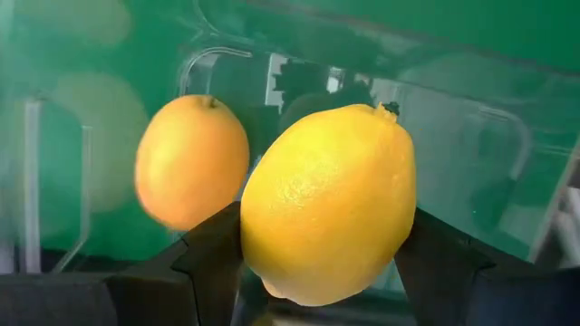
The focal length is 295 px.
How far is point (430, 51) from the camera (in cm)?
17.9
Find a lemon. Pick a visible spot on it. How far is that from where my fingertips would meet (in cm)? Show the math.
Where the fingertips would meet: at (319, 217), depth ≈ 11.0 cm
Lemon: at (328, 204), depth ≈ 7.5 cm
Ahead = object depth - fingertip depth = 7.5 - 11.0 = -3.5 cm
Right of the fingertips ≈ -0.1 cm
Down from the fingertips ≈ -0.9 cm
Distance = √(ahead² + right² + down²) = √((-3.5)² + (-0.1)² + (-0.9)²) = 3.6 cm
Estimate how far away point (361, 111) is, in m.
0.08
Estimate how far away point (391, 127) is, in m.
0.08
